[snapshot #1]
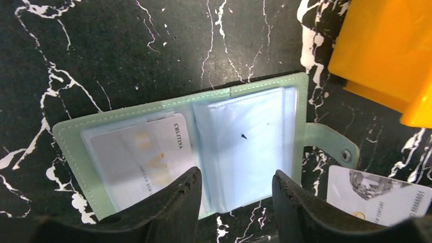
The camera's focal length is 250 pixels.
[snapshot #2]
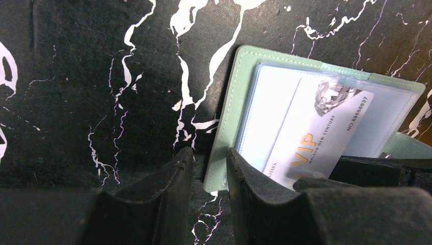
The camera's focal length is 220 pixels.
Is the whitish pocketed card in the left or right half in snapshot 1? right
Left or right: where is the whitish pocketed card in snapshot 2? right
